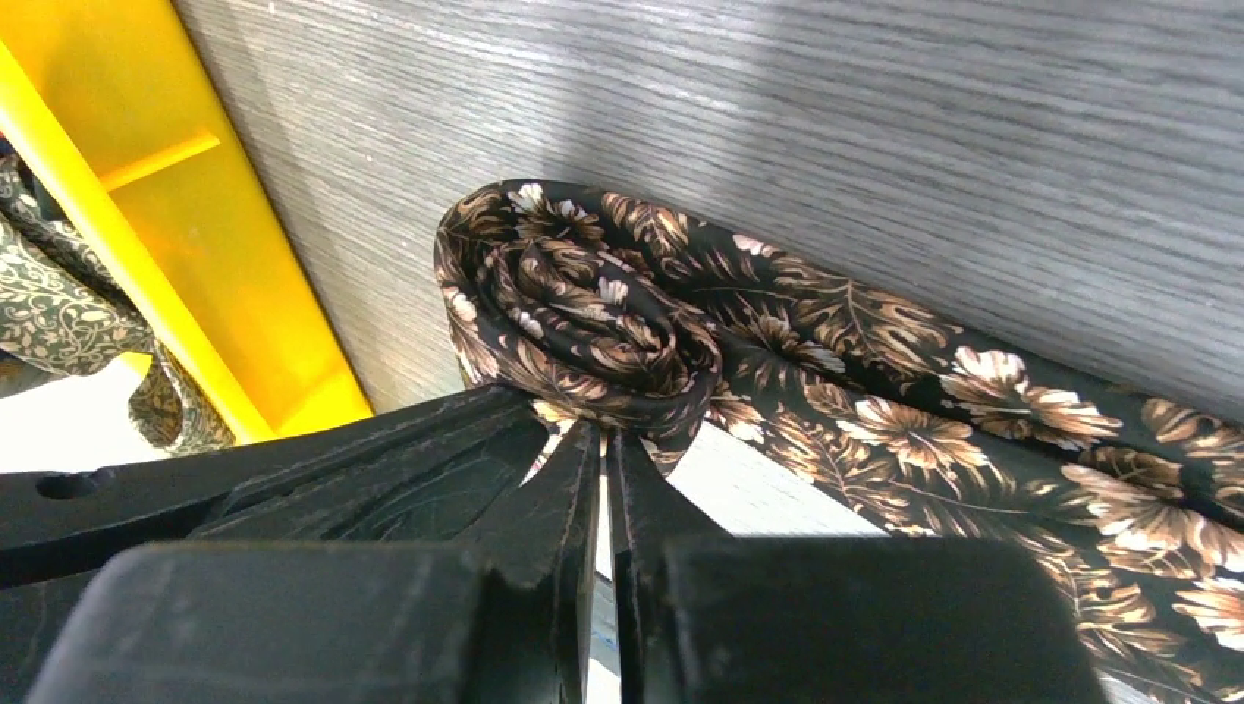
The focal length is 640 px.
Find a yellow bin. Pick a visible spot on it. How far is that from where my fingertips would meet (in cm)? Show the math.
Where the fingertips would meet: pixel (601, 437), depth ≈ 14.9 cm
Yellow bin: pixel (115, 123), depth ≈ 19.7 cm
Ahead = object depth - fingertip depth = 19.7 - 14.9 = 4.8 cm
Right of the fingertips ≈ -15.4 cm
Down from the fingertips ≈ -9.2 cm
Distance = √(ahead² + right² + down²) = √(4.8² + (-15.4)² + (-9.2)²) = 18.6 cm
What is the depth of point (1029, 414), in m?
0.102
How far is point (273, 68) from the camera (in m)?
0.192
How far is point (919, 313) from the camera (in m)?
0.104
